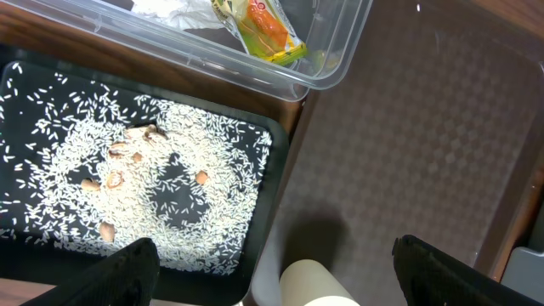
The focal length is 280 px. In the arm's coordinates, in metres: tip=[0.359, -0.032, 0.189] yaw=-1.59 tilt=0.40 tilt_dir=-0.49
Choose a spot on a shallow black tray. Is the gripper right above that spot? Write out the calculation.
Shallow black tray: at (32, 263)
Where the gripper would land: (237, 166)
Error right in the picture ≈ -0.189 m
Error up in the picture ≈ -0.088 m
Picture right, in the arm's axes = (cos(yaw), sin(yaw)) = (cos(-1.59), sin(-1.59)) = (-0.019, -1.000)
Picture up, in the arm's axes = (-sin(yaw), cos(yaw)) = (1.000, -0.019)
Move = error right × picture right + error up × picture up = -0.189 × (-0.019, -1.000) + (-0.088) × (1.000, -0.019) = (-0.084, 0.191) m
New position = tip + move = (0.359, -0.032) + (-0.084, 0.191) = (0.275, 0.159) m
Length of the move = √((-0.084)² + 0.191²) = 0.209 m
Lined up (within 0.02 m)? 0.209 ≥ 0.02, so no
